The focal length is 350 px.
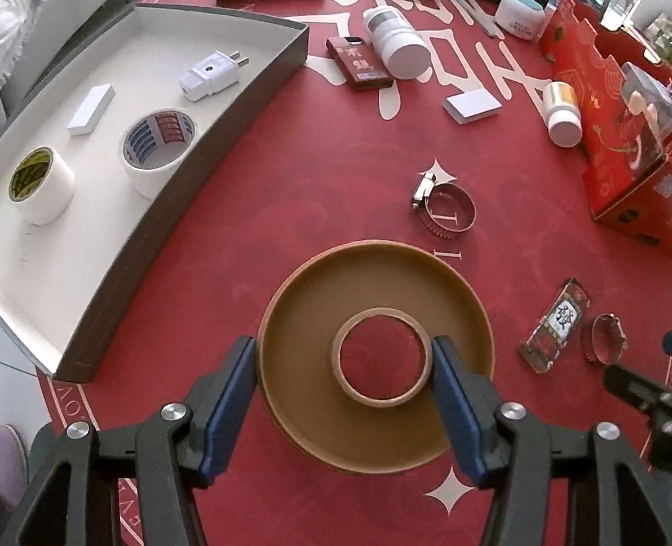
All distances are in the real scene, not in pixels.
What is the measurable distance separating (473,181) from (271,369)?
0.604ft

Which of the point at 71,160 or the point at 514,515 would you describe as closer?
the point at 514,515

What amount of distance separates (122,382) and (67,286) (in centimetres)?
6.9

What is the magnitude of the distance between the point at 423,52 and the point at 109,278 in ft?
0.853

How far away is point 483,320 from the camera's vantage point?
4.45 inches

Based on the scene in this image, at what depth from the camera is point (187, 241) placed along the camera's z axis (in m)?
0.184

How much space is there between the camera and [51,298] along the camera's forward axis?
0.521 ft

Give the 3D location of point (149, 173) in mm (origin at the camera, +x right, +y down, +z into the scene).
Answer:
(-100, -52, 162)

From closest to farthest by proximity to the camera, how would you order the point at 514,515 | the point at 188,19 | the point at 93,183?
the point at 514,515 < the point at 93,183 < the point at 188,19

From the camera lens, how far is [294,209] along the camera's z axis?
197mm

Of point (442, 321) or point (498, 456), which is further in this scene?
point (442, 321)

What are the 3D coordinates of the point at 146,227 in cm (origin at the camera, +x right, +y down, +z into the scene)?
(-9.5, -2.2, 15.4)

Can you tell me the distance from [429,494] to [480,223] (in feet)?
0.536

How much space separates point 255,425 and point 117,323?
0.299ft

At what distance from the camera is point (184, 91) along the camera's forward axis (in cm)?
21.0

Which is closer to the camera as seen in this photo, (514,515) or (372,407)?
(514,515)

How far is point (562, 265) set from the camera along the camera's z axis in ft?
0.666

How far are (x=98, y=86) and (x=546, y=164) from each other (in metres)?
0.392

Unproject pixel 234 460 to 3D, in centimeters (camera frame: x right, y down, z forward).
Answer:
(-5.0, 9.2, 14.7)

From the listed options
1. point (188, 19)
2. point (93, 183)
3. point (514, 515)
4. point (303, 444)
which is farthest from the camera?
point (188, 19)

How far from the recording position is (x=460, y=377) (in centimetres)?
8.8

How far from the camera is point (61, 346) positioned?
15.1cm

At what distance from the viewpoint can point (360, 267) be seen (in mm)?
120
